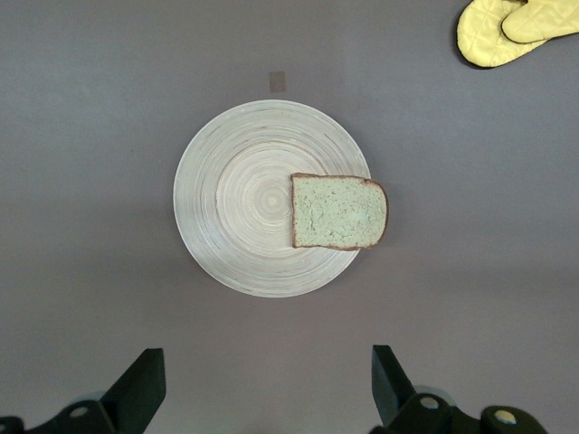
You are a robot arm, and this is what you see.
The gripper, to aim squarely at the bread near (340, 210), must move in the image up.
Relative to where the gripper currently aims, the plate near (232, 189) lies 85 millimeters to the left and 77 millimeters up.
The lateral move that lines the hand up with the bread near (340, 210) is 80 millimeters to the right.
